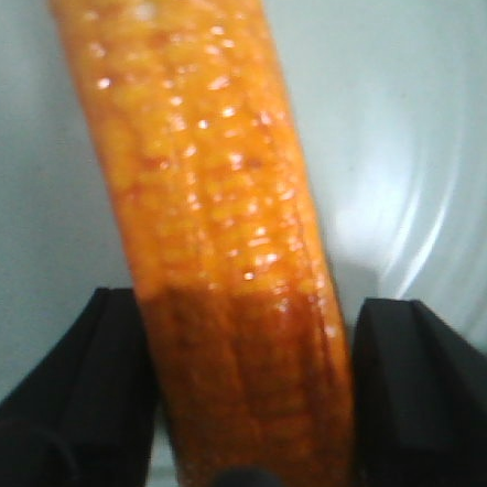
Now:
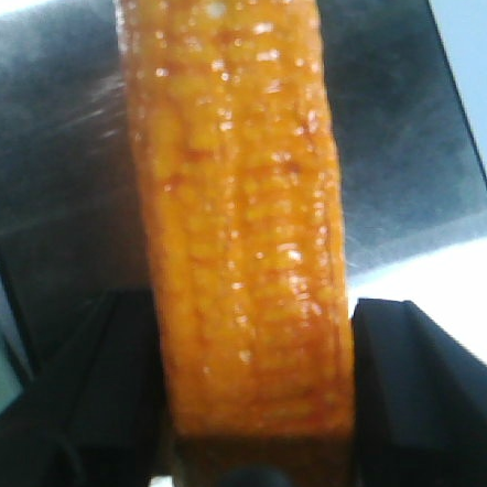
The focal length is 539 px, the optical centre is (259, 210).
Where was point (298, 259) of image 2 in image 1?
moved
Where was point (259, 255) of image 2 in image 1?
moved
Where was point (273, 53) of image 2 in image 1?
moved
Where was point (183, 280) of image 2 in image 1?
moved
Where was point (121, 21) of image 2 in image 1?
moved
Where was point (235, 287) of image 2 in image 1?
moved
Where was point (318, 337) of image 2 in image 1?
moved
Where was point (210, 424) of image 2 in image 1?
moved
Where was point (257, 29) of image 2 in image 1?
moved
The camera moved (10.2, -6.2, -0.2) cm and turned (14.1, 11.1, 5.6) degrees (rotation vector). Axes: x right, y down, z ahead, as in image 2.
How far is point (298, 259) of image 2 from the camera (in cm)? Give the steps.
Match in image 1: it moved, so can't triangulate
Estimated depth ≈ 8.7 cm
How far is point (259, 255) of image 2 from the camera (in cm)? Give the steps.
Match in image 1: it moved, so can't triangulate
Estimated depth ≈ 8.6 cm
